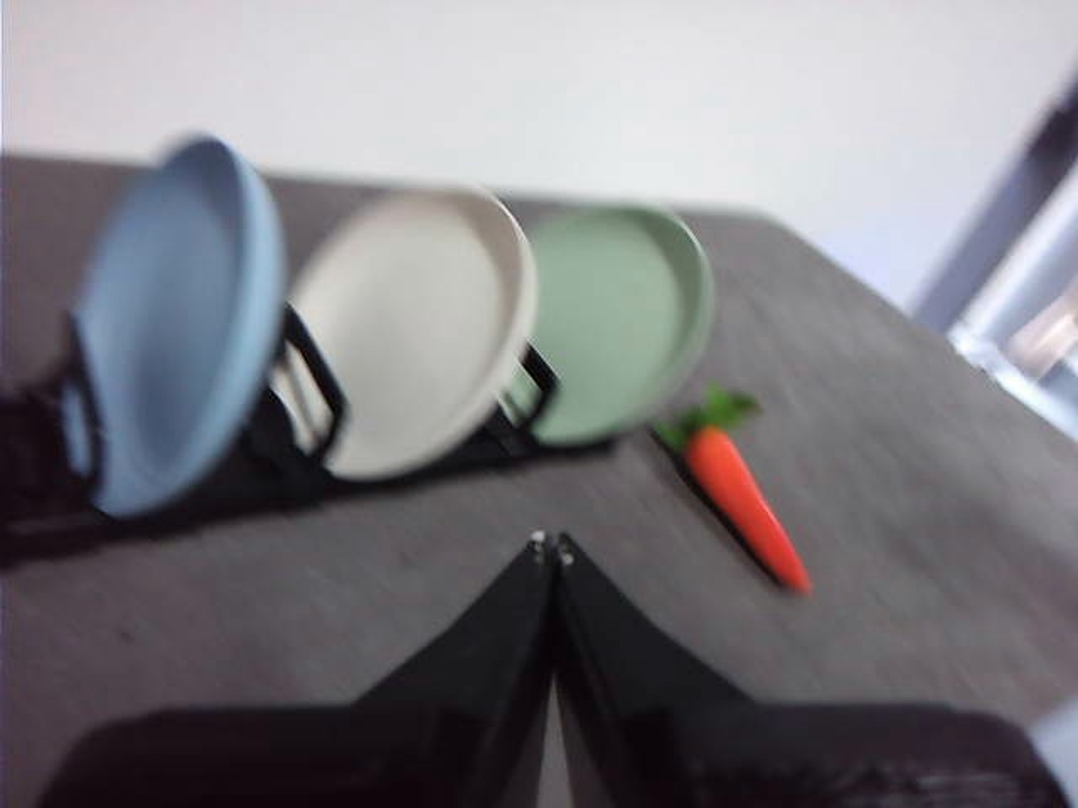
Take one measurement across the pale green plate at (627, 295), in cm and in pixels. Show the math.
Actual span ~ 17.3 cm
Opposite edges: (620, 207), (625, 428)
Span in the image = sqrt((625 - 620)**2 + (428 - 207)**2) = 221 px
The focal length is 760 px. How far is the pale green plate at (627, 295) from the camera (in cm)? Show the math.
Depth = focal length * actual span / span in the image = 760 * 17.3 / 221 = 59.5 cm
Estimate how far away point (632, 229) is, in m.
0.584
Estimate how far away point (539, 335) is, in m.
0.603
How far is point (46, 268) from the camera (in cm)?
56.0
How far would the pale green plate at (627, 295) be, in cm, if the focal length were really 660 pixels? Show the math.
Depth = focal length * actual span / span in the image = 660 * 17.3 / 221 = 51.7 cm
